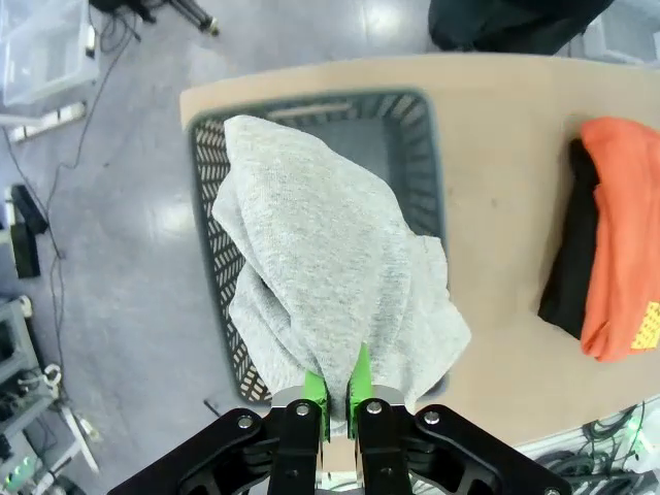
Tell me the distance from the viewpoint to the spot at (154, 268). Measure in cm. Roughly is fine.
141 cm
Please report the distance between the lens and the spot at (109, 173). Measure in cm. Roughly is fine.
133 cm
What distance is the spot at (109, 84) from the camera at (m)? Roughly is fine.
1.25 m
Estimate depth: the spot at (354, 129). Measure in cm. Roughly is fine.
42 cm
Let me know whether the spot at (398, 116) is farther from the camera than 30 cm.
Yes
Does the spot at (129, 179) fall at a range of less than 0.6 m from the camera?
No
